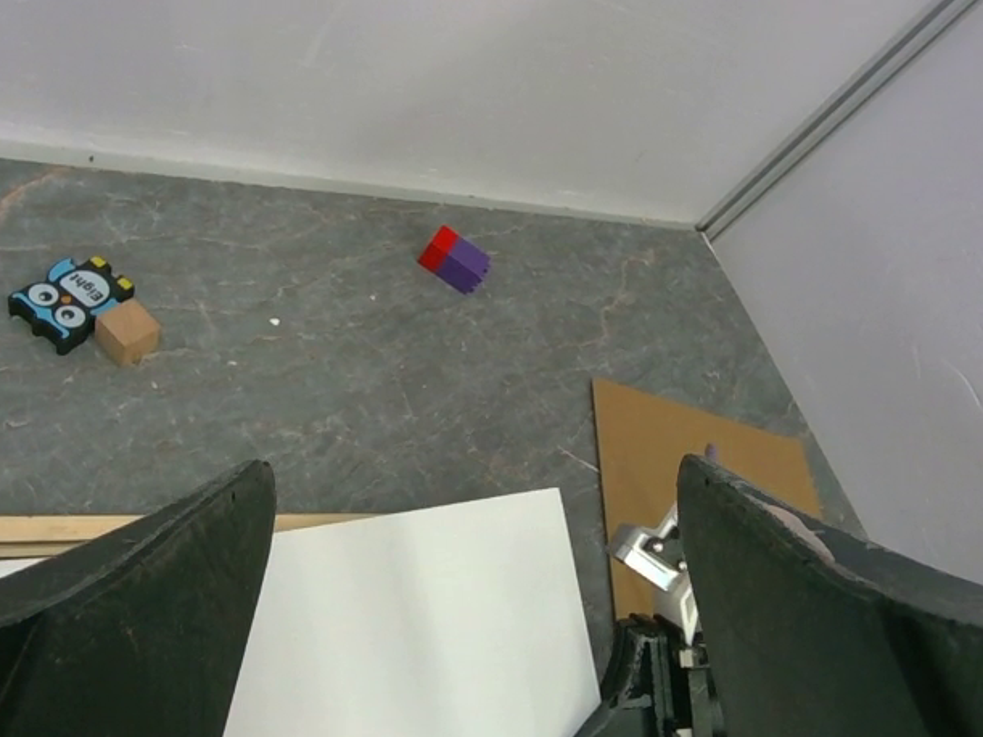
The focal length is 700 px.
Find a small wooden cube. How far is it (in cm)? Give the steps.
Position in the image: (127, 327)
Edges: (103, 350), (149, 314)
Apparent size = sqrt((149 - 103)^2 + (350 - 314)^2) = 58 px
True size ≈ 3.9 cm
Distance = focal length * true size / apparent size = 700 * 3.9 / 58 = 47.1 cm
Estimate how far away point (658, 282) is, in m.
0.858
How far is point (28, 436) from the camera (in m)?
0.438
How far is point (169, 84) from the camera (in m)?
0.553
